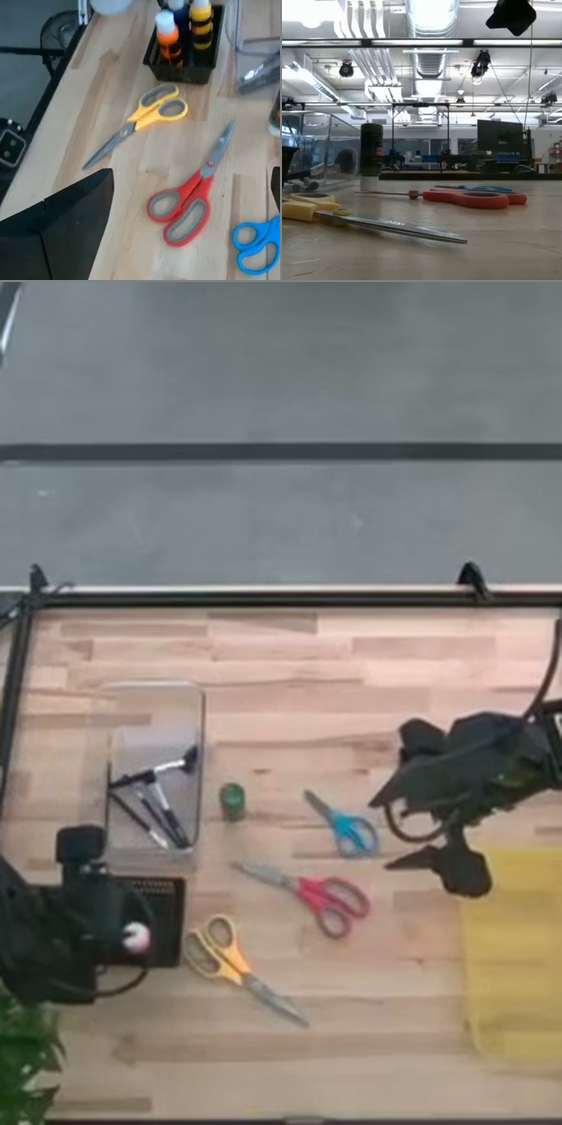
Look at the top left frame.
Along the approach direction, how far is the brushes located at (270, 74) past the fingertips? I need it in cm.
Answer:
31.9
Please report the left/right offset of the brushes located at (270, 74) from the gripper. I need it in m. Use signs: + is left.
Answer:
-0.141
